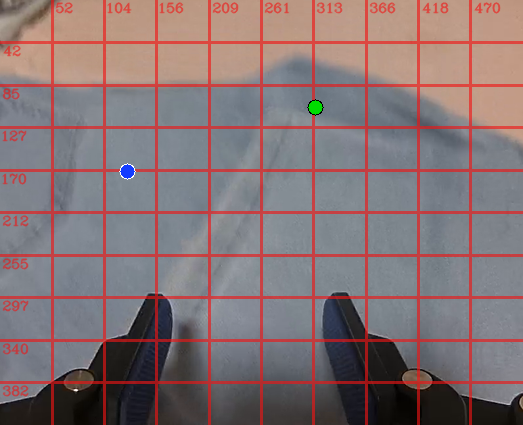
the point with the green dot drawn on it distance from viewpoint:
7.1 inches
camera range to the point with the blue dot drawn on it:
6.7 inches
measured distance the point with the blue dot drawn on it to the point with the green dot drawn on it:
3.5 inches
